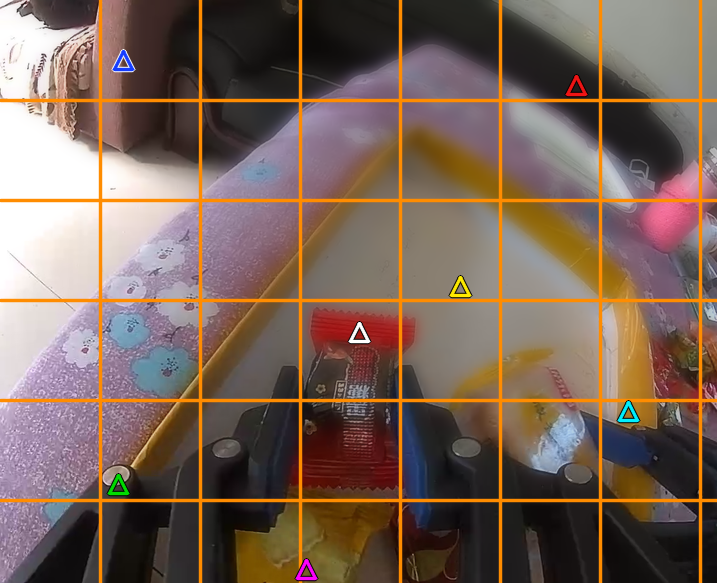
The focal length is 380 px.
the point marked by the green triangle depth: 6.1cm
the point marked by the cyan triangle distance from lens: 19.6cm
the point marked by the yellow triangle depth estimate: 22.6cm
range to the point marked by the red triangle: 113.0cm
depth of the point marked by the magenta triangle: 9.2cm
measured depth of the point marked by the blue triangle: 80.9cm
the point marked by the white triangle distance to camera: 13.2cm
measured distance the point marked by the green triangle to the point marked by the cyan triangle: 27.3cm
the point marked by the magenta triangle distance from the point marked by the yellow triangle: 17.9cm
